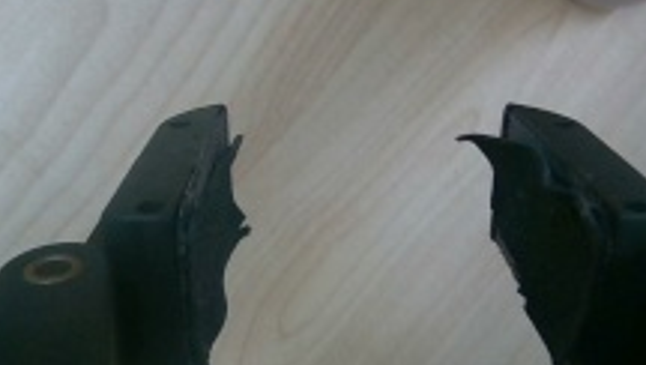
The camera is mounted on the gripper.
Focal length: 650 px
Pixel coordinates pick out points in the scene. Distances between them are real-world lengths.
How much distance lies between the point at column 276, row 76 and the point at column 453, row 267, point to point?
9.1 centimeters

For this image, is the camera closer to the point at column 103, row 264 or not, when compared with the point at column 288, row 276? (Y/N)
Y

How much distance separates the camera from the point at column 276, row 76?
22.4 centimeters

If you measured straight from the point at column 420, row 94 to the point at column 249, row 357 with a ruler, what would you get?
10.9 centimeters

